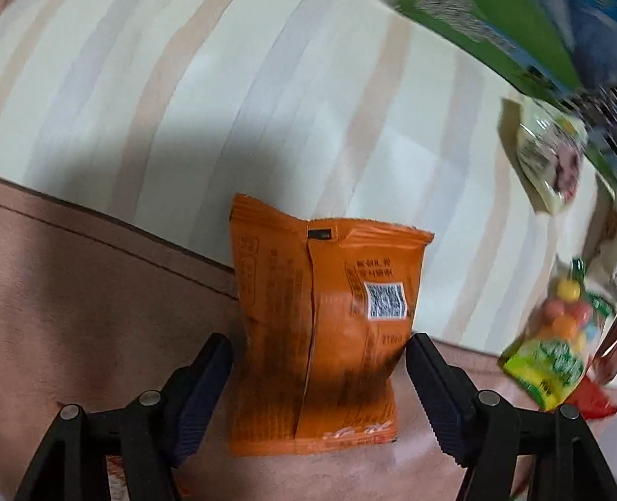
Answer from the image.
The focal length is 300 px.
Which has the lower depth value, the spot at (462,344) or the striped cream cloth @ (217,70)? Answer: The striped cream cloth @ (217,70) is nearer the lens.
Find the distance between the orange snack packet @ (321,341) and the camera. Answer: Depth: 9.5cm.
What's the z-distance of the spot at (434,222) from the camera? Answer: I'd estimate 12.3cm.
